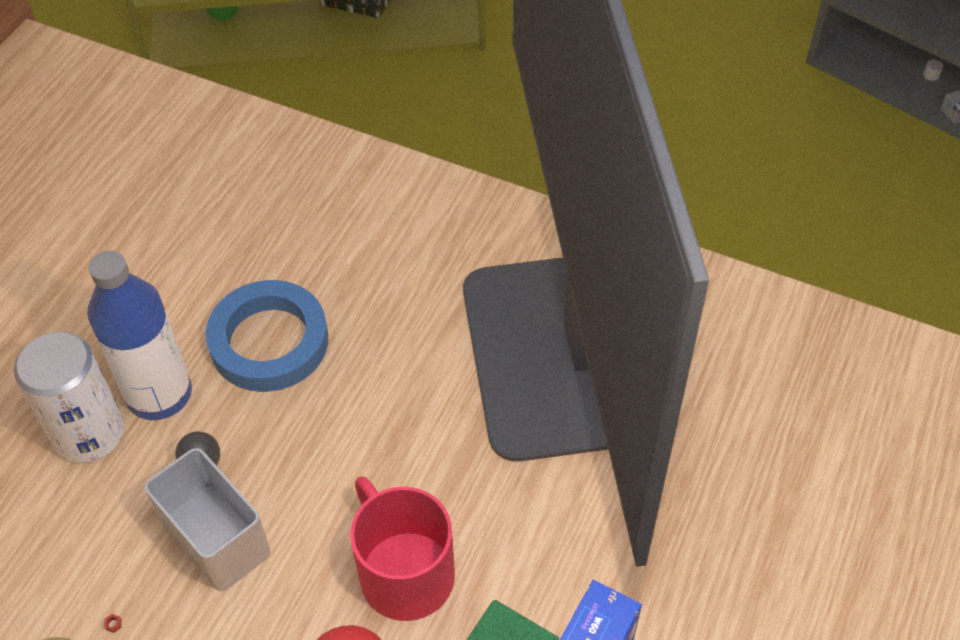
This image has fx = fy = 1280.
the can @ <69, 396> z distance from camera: 107.7 centimetres
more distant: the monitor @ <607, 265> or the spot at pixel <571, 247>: the spot at pixel <571, 247>
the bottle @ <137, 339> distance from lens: 108.8 centimetres
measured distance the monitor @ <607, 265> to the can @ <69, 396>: 47.8 centimetres
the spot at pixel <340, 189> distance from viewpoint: 135.2 centimetres
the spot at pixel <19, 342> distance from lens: 124.4 centimetres
